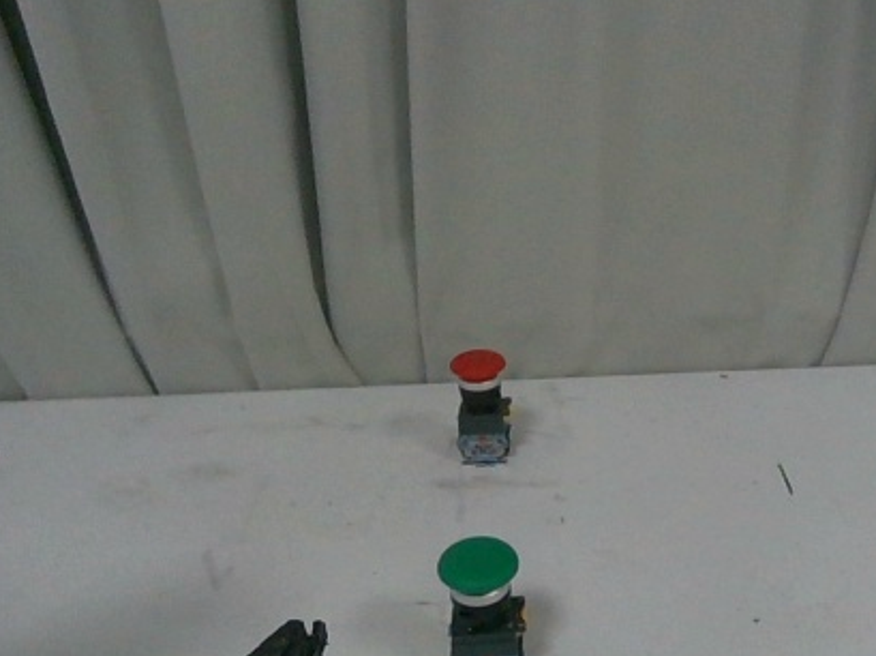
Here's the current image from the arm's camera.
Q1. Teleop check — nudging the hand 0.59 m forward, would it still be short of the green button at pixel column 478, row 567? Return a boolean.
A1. False

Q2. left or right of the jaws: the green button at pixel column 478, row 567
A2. Left

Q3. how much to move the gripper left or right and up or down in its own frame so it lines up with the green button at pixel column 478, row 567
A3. Left 0.050 m; down 0.197 m

